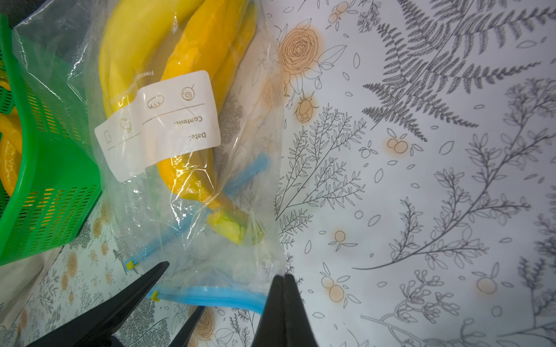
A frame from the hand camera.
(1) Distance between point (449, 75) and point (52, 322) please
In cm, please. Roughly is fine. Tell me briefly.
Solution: Around 67cm.
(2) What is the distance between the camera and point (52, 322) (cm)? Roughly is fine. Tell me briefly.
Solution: Roughly 37cm.
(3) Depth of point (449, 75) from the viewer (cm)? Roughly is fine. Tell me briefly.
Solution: 13cm.
